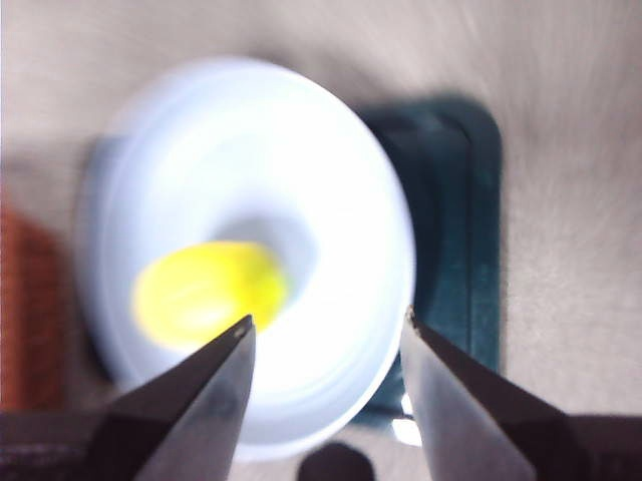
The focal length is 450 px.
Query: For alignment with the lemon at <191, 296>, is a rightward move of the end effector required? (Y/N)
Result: N
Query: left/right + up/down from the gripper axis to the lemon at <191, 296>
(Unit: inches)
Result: 2.4 to the left; 0.9 down
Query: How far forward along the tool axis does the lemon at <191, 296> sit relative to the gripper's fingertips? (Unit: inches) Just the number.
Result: 2.9
